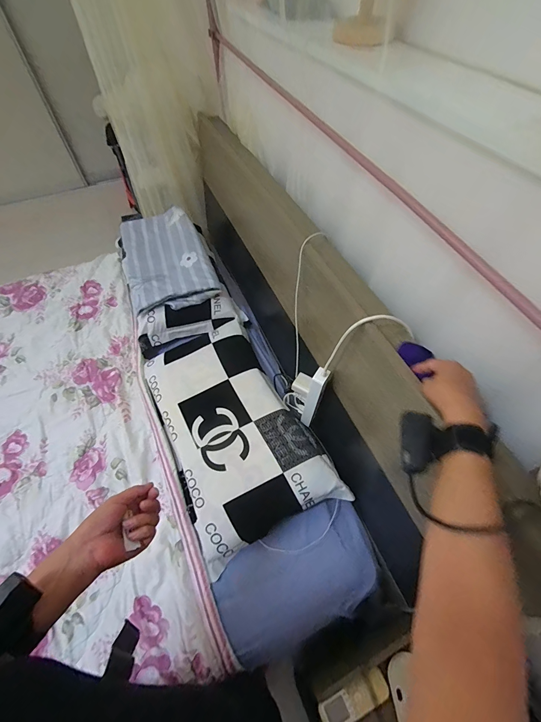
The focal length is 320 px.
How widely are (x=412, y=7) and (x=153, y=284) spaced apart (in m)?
0.91

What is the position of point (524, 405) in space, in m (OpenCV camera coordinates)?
(0.373, 0.065, 0.464)

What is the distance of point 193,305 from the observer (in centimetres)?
107.4

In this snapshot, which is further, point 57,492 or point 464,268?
point 57,492

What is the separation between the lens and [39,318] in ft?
3.85

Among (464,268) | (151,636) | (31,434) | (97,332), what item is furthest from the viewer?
(97,332)

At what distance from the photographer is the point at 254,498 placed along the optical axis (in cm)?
75.4

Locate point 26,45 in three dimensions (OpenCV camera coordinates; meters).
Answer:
(-1.335, -1.726, 1.730)

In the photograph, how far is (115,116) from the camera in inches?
44.68

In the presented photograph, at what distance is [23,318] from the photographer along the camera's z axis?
3.866 ft

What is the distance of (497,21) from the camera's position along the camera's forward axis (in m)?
0.53

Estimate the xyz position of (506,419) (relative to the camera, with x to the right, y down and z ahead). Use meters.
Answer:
(0.360, 0.088, 0.481)

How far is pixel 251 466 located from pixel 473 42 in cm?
94.6

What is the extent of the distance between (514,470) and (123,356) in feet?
3.47

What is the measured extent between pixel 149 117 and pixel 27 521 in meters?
1.40

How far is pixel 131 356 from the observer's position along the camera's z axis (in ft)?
3.48

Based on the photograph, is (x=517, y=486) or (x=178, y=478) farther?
(x=178, y=478)

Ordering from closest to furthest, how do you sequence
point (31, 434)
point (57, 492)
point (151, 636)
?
point (151, 636)
point (57, 492)
point (31, 434)

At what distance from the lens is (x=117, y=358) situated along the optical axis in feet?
3.52

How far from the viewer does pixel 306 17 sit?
623 mm

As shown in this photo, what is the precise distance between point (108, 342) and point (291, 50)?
96.1cm

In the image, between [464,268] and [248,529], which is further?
[248,529]

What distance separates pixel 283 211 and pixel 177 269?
16.95 inches
